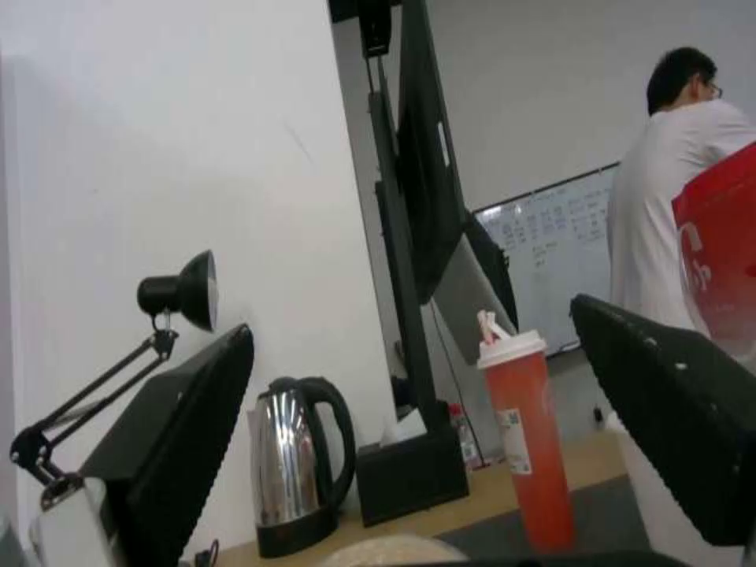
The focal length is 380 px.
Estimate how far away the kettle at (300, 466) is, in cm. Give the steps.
Physical size ≈ 19.8 cm
Edge pixels: (252, 468), (355, 465)
Apparent size = √((355 − 252)² + (468 − 465)²) = 103 px
Depth = focal length × physical size / apparent size = 380 × 19.8 / 103 = 73.0 cm
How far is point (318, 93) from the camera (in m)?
0.930
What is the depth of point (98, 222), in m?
0.908
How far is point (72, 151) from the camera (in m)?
0.928
